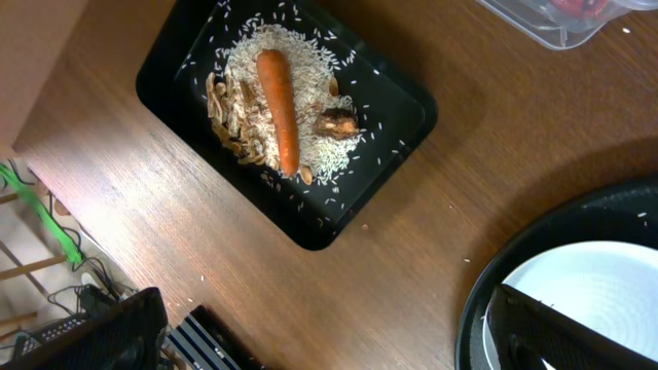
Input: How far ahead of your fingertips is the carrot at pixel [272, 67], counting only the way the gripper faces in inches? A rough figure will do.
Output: 10 inches ahead.
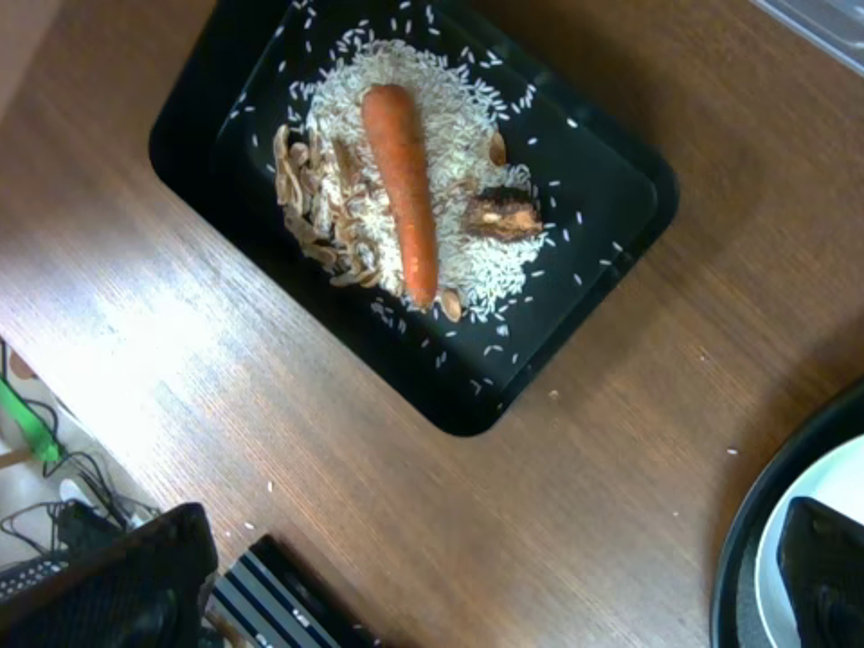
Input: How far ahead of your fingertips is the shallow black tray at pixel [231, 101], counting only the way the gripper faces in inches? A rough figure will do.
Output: 13 inches ahead.
